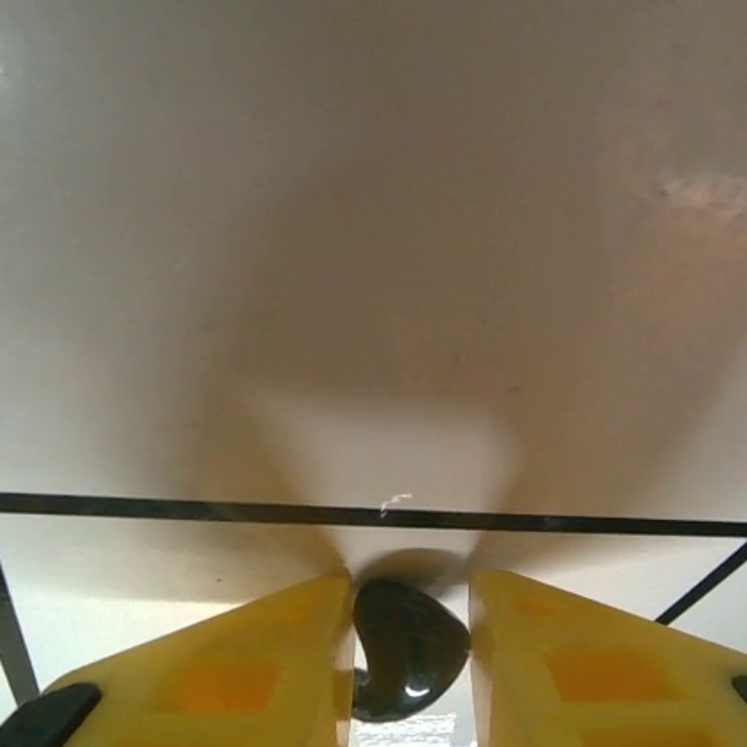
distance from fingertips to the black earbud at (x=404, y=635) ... 0.004 metres
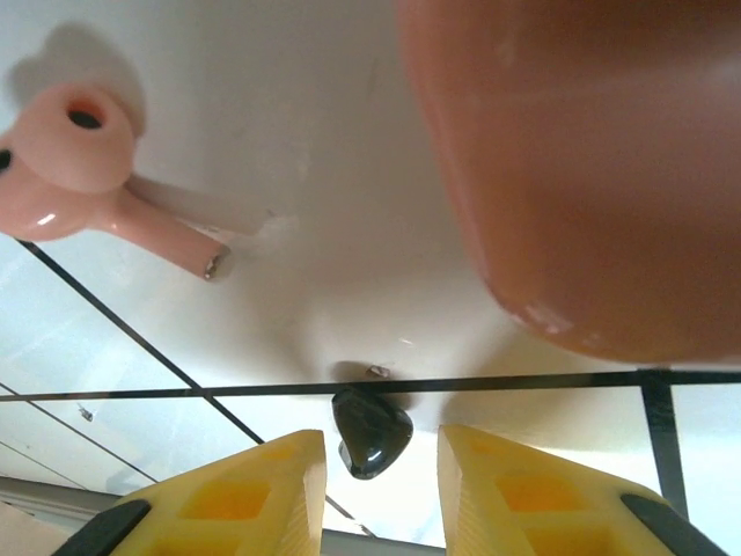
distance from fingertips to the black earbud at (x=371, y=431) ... 0.009 metres
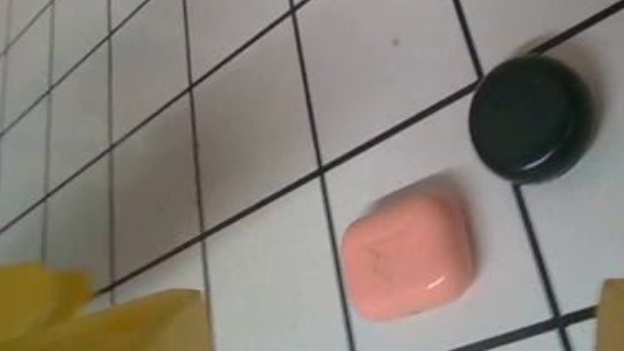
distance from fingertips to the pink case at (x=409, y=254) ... 0.168 metres
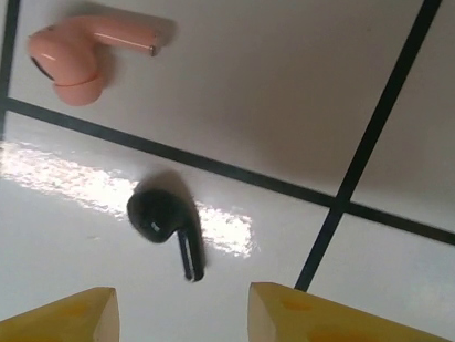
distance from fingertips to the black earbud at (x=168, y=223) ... 0.031 metres
